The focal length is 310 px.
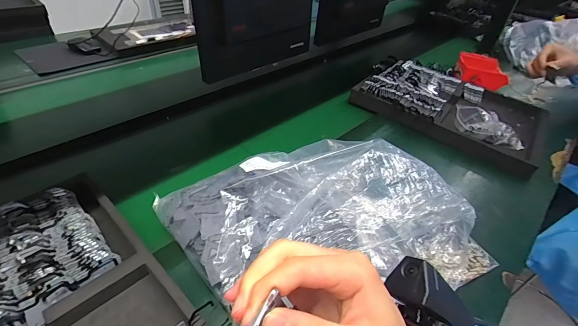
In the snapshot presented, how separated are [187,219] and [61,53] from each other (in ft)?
2.771

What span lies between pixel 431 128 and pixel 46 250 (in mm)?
732

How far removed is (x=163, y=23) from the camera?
3.706 ft

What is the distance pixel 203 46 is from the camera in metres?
0.681

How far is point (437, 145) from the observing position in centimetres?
70.7

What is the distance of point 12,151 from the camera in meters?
0.815

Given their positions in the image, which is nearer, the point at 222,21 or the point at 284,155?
the point at 284,155

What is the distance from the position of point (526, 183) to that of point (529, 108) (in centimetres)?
35.9

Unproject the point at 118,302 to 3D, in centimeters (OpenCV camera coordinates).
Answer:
(-20.3, 16.5, 36.5)

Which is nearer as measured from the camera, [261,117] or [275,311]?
[275,311]

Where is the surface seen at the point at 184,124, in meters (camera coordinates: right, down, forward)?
(-0.299, -0.111, 0.879)

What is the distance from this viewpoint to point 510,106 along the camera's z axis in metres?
0.860

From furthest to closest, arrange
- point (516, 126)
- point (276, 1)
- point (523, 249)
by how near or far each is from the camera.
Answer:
point (516, 126), point (276, 1), point (523, 249)

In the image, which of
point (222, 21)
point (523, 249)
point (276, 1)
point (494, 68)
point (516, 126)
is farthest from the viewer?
point (494, 68)

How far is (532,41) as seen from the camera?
1045 mm

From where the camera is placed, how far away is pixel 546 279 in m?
0.826

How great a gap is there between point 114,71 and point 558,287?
1363mm

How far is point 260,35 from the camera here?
0.781 meters

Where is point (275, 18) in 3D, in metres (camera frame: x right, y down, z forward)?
(-0.035, -0.367, 0.784)

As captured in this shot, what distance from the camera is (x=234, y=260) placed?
389 mm

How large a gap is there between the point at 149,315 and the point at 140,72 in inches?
30.91

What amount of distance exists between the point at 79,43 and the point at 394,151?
3.302 ft

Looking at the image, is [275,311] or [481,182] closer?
[275,311]
